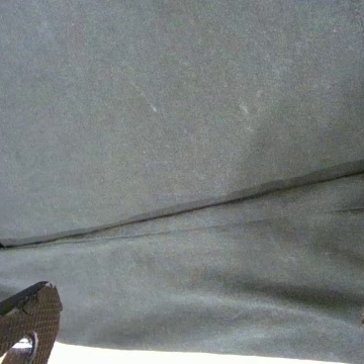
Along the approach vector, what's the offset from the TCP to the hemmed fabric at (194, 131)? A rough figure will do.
around 12 cm
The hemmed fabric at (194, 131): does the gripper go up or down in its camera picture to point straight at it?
up
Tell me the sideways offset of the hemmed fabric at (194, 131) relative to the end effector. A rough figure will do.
left 1 cm
